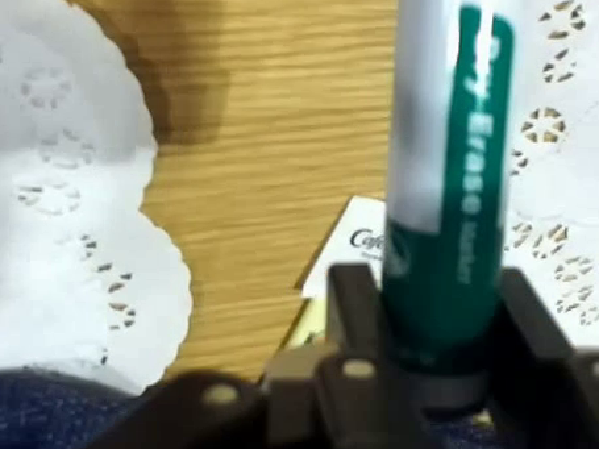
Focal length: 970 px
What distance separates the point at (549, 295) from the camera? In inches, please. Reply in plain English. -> The range from the camera to the point at (549, 295) is 12.8 in.
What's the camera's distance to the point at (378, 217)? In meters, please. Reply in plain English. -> In camera coordinates, the point at (378, 217) has a depth of 0.274 m.
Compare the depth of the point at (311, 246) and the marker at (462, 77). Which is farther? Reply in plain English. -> Of the point at (311, 246) and the marker at (462, 77), the camera is farther from the point at (311, 246).
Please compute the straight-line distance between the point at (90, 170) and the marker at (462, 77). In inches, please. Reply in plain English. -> The estimated distance from the marker at (462, 77) to the point at (90, 170) is 4.8 in.
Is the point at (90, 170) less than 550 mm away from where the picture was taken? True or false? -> true
